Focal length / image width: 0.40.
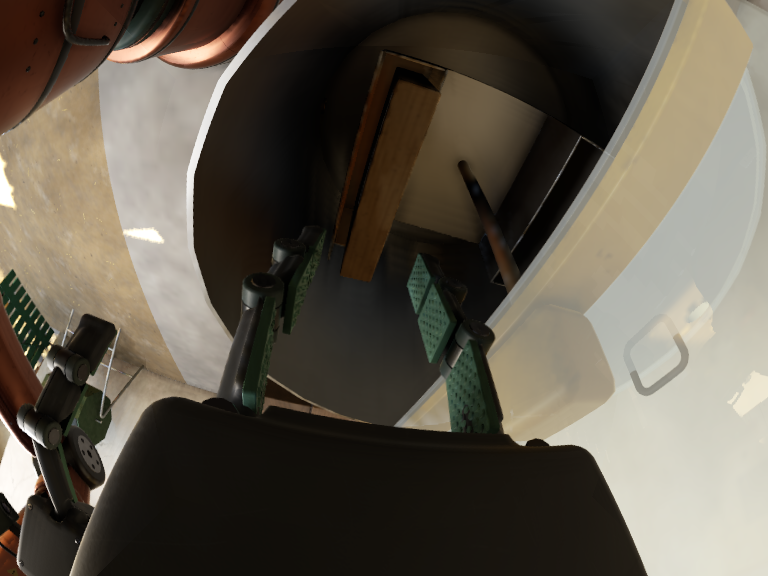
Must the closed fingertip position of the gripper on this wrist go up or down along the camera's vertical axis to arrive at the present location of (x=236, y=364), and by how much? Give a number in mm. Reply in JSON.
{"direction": "down", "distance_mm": 30}

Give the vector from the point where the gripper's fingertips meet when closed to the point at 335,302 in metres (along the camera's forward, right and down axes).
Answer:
(0.206, -0.051, 0.026)

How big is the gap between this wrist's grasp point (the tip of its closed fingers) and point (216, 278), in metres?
0.103

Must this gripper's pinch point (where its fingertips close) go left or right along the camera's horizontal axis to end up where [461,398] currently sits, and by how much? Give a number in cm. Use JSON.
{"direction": "right", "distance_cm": 3.6}

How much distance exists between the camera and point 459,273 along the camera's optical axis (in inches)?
20.48

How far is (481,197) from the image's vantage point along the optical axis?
0.940 feet

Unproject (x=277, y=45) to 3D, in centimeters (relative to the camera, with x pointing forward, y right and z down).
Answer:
(9.9, -4.6, -10.5)

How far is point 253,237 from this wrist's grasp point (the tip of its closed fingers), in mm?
129

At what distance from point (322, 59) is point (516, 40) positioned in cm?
29.9

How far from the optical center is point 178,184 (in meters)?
1.123

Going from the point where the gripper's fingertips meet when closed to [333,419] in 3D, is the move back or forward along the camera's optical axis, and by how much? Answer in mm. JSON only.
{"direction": "back", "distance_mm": 117}

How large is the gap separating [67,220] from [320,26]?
90.61 inches

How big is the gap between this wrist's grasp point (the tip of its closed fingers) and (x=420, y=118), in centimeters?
11.8

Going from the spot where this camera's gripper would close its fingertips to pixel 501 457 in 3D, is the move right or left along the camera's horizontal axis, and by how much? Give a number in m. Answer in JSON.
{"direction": "right", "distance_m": 0.030}

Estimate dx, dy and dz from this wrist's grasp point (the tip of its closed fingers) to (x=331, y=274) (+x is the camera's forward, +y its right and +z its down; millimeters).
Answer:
(226, -59, -9)

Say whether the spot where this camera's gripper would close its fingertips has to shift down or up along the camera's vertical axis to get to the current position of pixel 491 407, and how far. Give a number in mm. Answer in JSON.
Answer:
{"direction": "down", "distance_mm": 44}

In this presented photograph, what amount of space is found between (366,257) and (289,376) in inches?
5.16

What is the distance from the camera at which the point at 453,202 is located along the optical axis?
40.4cm

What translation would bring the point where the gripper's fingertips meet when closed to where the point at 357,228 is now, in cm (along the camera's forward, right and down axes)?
(9.3, -1.4, -4.3)

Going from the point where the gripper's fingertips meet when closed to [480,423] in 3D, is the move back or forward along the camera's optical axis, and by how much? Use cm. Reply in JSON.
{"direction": "back", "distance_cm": 8.7}
